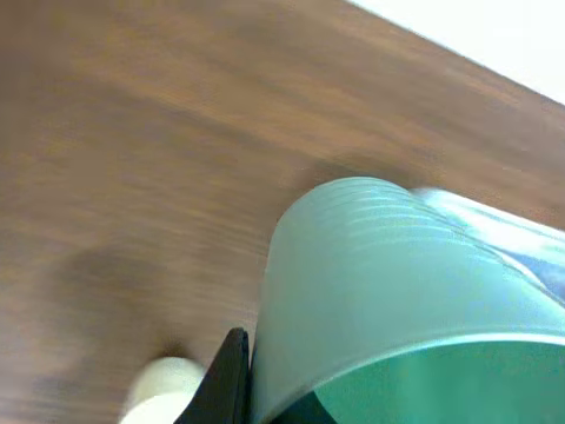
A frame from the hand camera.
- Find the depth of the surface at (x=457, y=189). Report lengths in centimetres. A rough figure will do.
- Roughly 40 centimetres
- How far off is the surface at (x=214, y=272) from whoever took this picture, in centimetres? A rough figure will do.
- Roughly 32 centimetres
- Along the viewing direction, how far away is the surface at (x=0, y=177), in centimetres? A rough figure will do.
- Roughly 27 centimetres
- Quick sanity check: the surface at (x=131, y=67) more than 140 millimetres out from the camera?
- Yes
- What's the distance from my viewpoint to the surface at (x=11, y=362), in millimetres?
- Roughly 273 millimetres
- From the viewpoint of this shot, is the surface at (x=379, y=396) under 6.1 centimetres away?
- No
